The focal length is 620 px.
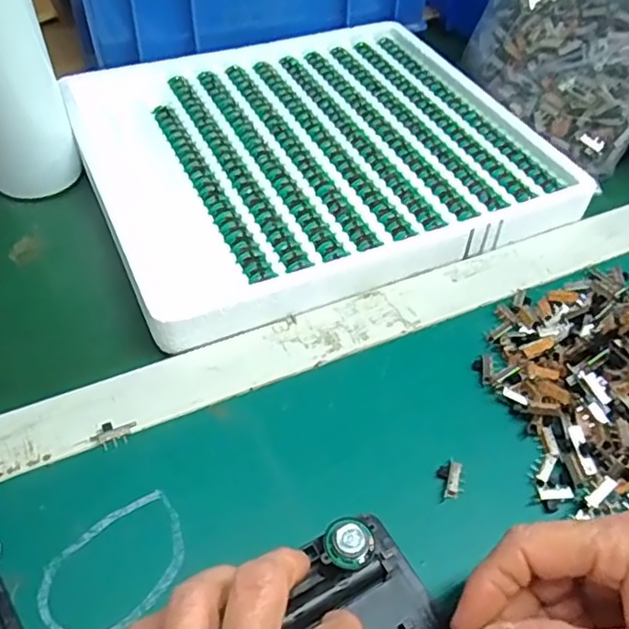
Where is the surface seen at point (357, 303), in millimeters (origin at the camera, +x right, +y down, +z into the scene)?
(27, -7, 388)

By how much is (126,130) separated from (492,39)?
0.310 meters

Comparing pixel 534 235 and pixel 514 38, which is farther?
pixel 514 38

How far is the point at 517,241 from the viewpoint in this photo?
0.431 m

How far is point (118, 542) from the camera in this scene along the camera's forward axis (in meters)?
0.283

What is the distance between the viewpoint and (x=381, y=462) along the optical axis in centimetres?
31.6

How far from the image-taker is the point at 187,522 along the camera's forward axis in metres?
0.289

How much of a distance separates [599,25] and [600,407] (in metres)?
0.306

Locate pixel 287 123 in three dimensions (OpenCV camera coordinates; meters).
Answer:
(-0.021, -0.149, 0.489)

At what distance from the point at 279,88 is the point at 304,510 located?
0.365 metres

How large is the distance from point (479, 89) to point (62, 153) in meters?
0.334

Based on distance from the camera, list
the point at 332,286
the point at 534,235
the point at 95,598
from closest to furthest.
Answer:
the point at 95,598, the point at 332,286, the point at 534,235

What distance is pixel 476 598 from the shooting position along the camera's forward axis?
234 mm

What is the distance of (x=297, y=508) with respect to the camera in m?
0.298

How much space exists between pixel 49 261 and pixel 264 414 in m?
0.195

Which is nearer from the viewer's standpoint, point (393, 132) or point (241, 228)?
point (241, 228)

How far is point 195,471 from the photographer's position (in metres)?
0.304

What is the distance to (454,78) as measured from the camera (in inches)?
21.31

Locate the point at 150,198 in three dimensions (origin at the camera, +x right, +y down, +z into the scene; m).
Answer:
(-0.110, -0.077, 0.415)

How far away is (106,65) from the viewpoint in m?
0.529

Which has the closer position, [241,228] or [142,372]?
[142,372]

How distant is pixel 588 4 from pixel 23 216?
44.4 cm

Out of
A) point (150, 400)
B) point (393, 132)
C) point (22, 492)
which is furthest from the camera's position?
point (393, 132)
